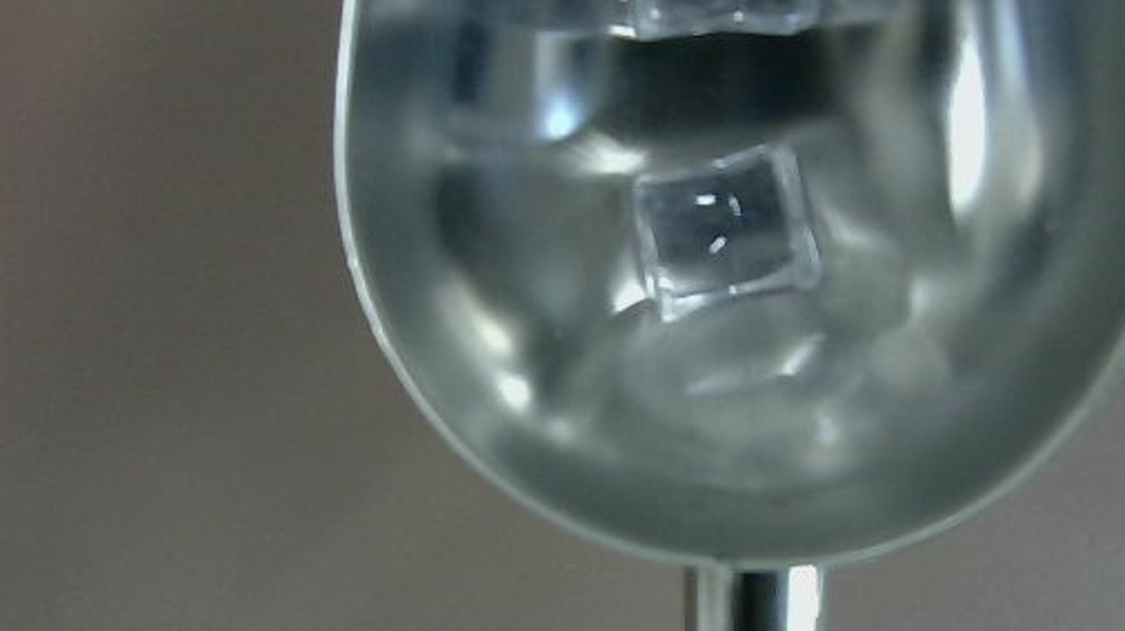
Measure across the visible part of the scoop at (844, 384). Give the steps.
True span ≈ 10.5 cm
Edges: (405, 384), (1110, 384)
Apparent span = 1110 - 405 = 705 px
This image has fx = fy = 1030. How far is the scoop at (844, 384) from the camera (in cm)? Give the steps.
Depth = focal length * true span / apparent span = 1030 * 10.5 / 705 = 15.3 cm
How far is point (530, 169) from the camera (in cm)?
14.7
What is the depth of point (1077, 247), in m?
0.162
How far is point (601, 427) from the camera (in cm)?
13.8
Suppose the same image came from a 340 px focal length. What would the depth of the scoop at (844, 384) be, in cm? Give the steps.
Depth = focal length * true span / apparent span = 340 * 10.5 / 705 = 5.1 cm
